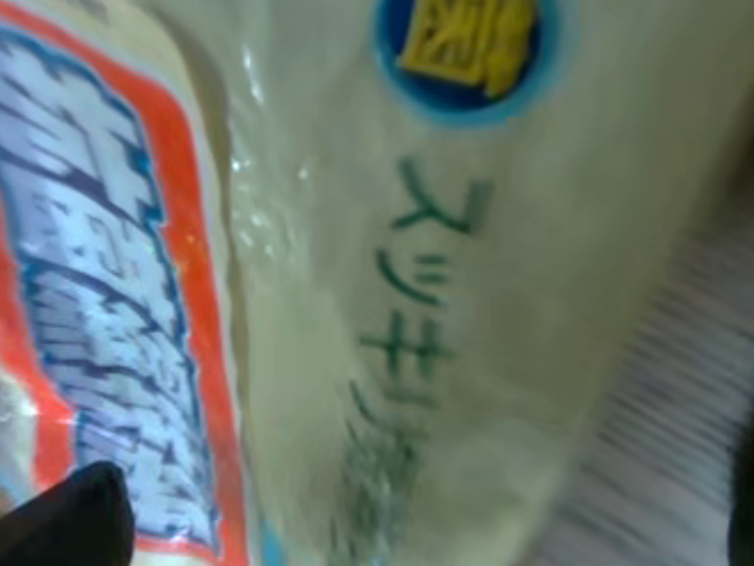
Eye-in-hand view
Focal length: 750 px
The in-plane displacement between the gripper axis and the packet seen at (358, 56) amounts to 0.9cm left and 5.1cm up.
The image puts the packet seen at (358, 56) at a depth of 10.0cm.
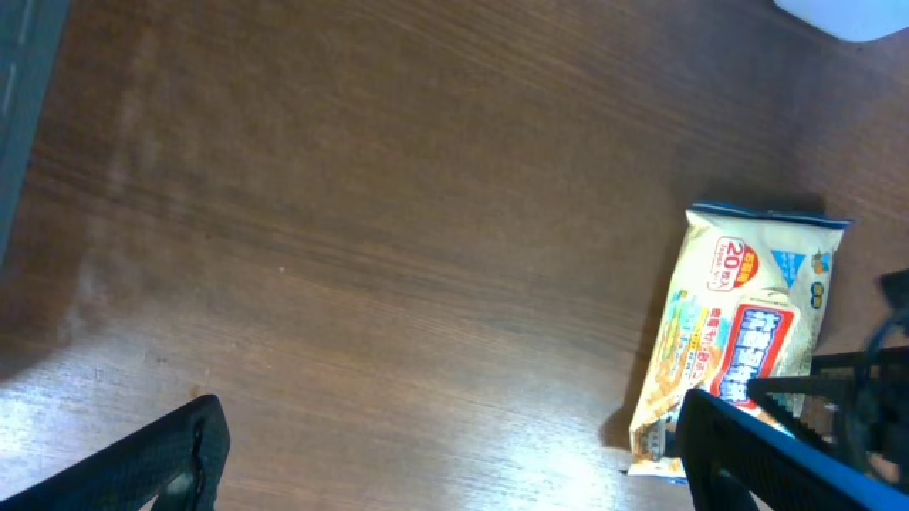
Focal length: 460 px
The image puts the packet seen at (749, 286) at a depth of 32.7cm.
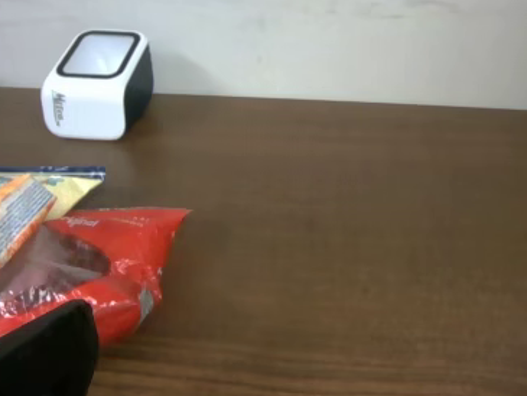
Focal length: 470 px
The image puts the red snack packet at a depth of 30.1cm.
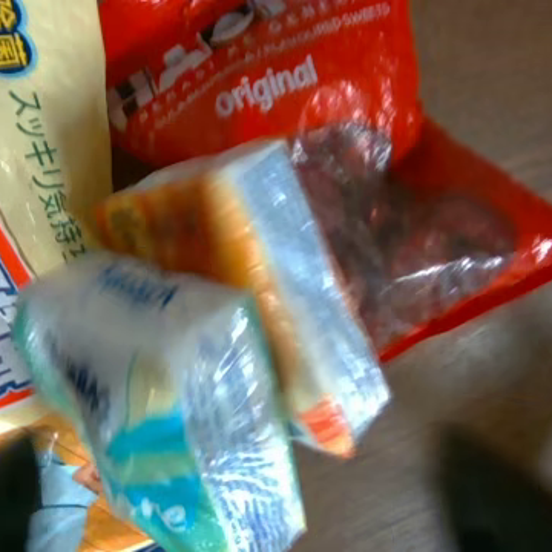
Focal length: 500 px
The image puts the packet seen at (140, 338) at a depth of 8.9cm.
